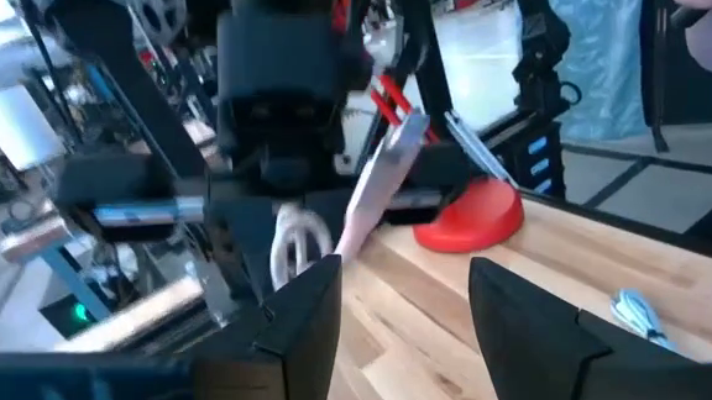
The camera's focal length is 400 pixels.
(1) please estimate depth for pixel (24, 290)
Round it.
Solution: 3.3 m
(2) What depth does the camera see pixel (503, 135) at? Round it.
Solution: 0.7 m
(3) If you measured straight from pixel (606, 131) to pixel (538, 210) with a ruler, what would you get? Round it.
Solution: 2.2 m
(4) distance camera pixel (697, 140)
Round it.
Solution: 2.0 m
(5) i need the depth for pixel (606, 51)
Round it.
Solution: 2.1 m
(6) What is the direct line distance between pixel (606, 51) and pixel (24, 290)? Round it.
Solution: 4.5 m
